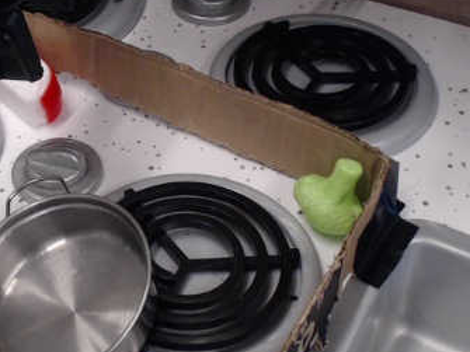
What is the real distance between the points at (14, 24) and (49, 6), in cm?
7.9
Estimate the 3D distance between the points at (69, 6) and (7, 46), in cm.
7.4
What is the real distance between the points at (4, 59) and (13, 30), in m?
0.034
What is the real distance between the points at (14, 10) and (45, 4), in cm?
7.1
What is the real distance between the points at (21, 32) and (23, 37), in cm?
0.3
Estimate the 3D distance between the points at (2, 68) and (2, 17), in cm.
4.3
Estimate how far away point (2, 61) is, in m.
0.443
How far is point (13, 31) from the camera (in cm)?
41.1
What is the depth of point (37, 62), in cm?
44.0
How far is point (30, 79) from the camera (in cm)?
44.2
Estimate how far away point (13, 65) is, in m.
0.444
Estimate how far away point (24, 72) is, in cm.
44.6
